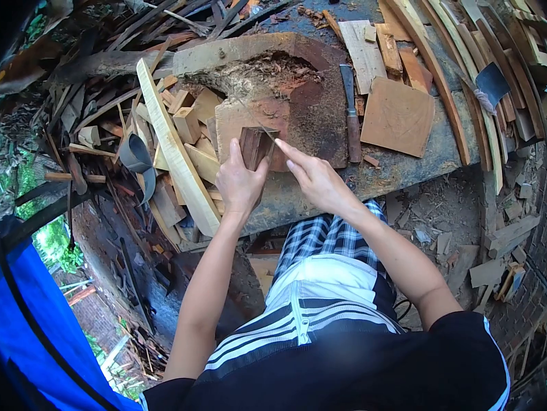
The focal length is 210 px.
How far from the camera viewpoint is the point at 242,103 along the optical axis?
0.42 meters

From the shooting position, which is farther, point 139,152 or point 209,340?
point 139,152

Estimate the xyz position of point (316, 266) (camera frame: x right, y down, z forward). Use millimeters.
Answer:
(79, 115, 375)

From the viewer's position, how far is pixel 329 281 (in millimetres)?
348

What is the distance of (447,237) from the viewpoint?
1.06 metres

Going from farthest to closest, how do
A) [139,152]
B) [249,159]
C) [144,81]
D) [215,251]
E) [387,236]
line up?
1. [139,152]
2. [144,81]
3. [249,159]
4. [215,251]
5. [387,236]

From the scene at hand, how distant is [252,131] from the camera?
0.34 meters

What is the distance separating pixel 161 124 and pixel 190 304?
52.2 cm

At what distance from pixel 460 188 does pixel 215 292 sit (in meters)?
1.42

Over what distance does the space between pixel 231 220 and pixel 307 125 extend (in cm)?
26.6

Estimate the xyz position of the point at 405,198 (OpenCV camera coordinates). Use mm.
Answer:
(779, -41, 1072)

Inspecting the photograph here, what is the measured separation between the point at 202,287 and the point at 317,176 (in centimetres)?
24.6

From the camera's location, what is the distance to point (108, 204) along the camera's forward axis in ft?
7.06

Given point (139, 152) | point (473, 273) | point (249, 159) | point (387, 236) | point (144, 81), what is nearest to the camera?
point (387, 236)

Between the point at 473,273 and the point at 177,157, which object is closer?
the point at 177,157

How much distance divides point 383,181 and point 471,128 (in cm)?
35.4

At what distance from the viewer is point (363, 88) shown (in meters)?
0.43

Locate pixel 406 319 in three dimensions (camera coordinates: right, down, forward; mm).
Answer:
(324, 285, 386)

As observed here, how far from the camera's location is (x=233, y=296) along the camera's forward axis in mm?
1869

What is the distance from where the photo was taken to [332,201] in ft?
0.95

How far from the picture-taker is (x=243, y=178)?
0.35 meters

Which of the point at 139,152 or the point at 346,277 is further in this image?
the point at 139,152

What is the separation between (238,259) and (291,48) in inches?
60.15
